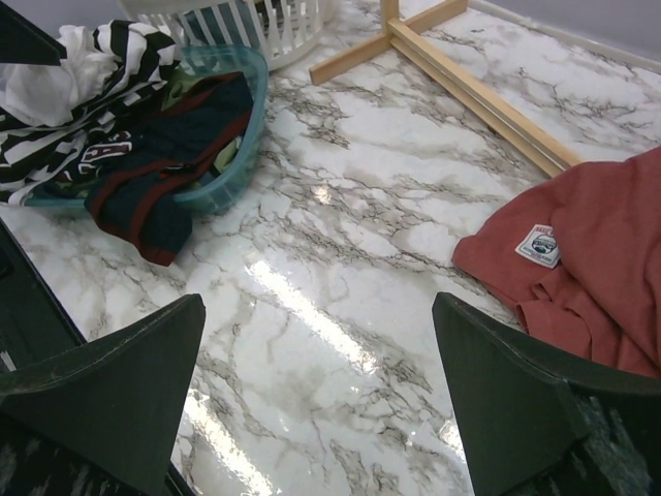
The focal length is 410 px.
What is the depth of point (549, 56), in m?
0.55
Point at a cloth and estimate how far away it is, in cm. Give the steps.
Location: (42, 95)
Edge pixels: (14, 116), (93, 43)
Size in the image = √((93 - 14)² + (116 - 43)²) = 108 px
True size ≈ 11.5 cm
Depth = focal length × true size / size in the image = 410 × 11.5 / 108 = 43.7 cm
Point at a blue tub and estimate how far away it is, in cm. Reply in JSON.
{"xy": [217, 195], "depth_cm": 43.8}
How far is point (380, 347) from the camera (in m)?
0.39
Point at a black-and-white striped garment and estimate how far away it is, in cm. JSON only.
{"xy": [35, 154], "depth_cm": 44.4}
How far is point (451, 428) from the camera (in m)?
0.35
